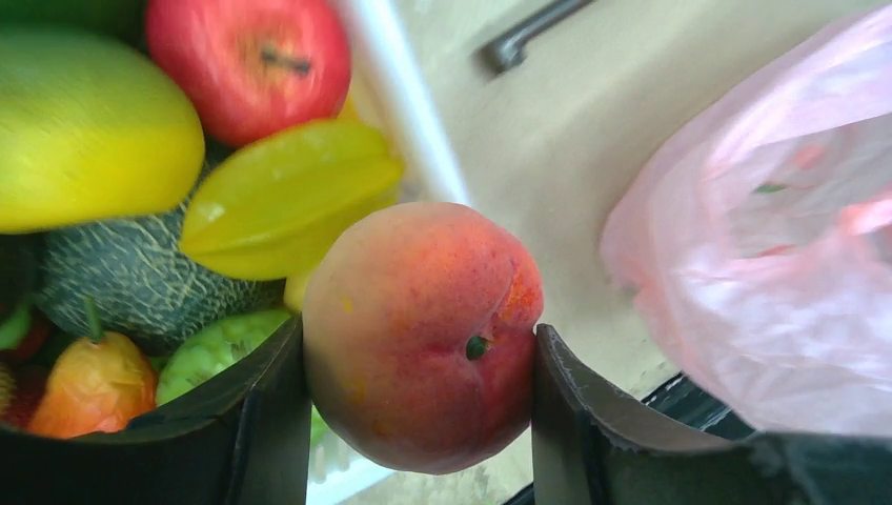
[request] Looking from the camera, on which side of the smooth peach would you fail to find the red fruit at 251,55, left or right?
[reply] right
[request] If someone behind the camera can't find the smooth peach, should I say check to the right or left of the red fruit at 251,55?
[reply] right
[request] Under the convention that brightness falls off with distance from the lens in a depth image, which object shows up more dimly, the smooth peach or the red fruit at 251,55?
[reply] the red fruit
